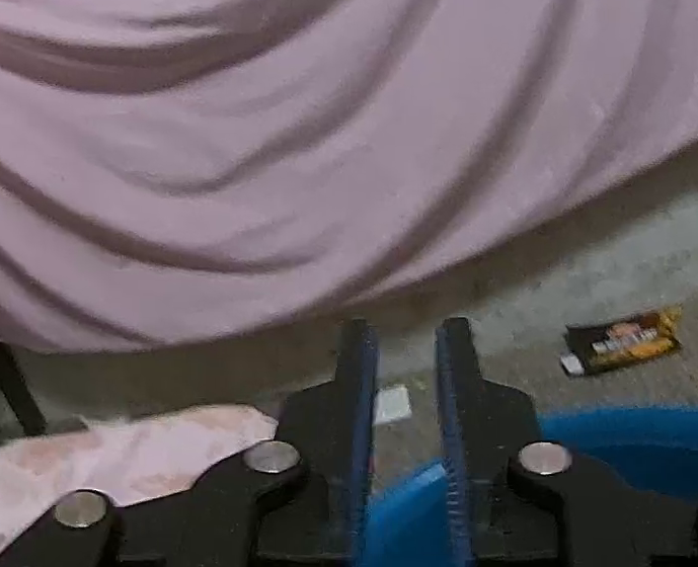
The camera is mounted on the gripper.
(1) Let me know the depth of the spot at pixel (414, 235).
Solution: approximately 39.3 inches
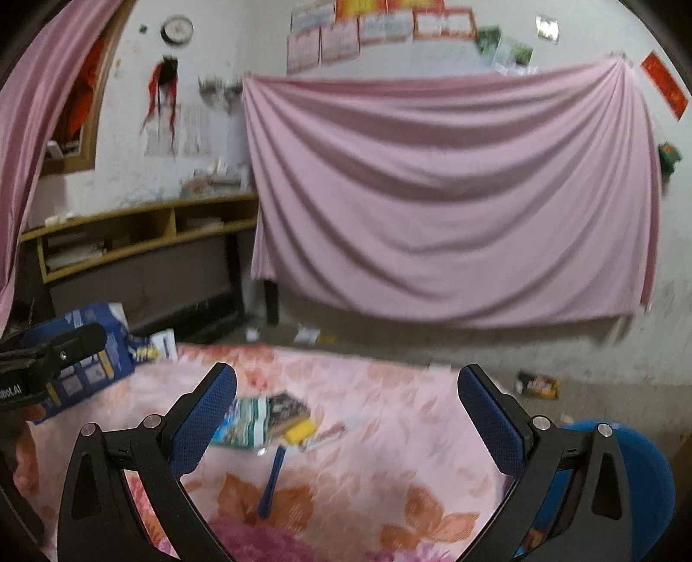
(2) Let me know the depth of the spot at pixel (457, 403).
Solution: approximately 8.8 inches
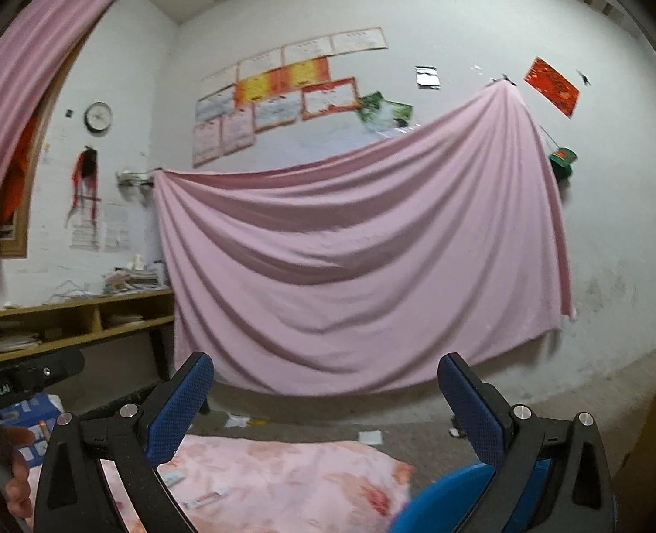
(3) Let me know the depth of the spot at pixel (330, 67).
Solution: approximately 41.6 inches
